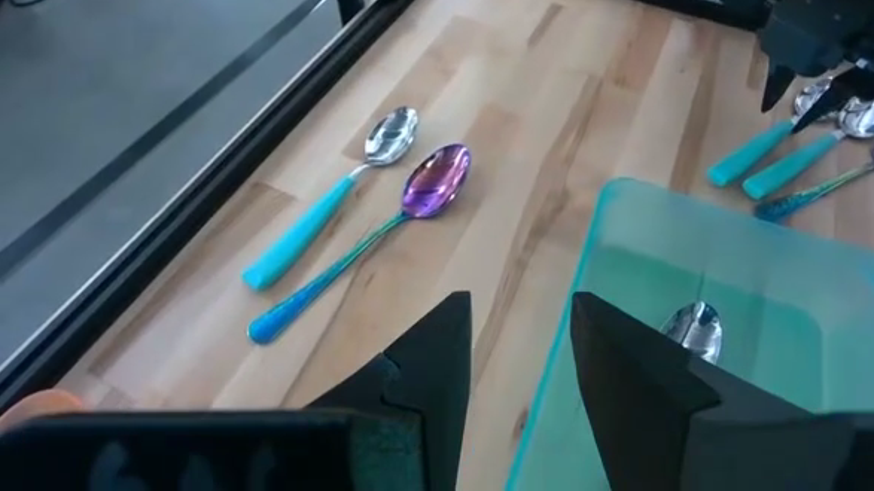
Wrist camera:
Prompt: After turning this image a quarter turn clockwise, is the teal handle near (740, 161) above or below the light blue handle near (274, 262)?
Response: below

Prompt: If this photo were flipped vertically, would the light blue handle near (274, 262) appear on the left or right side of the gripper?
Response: left

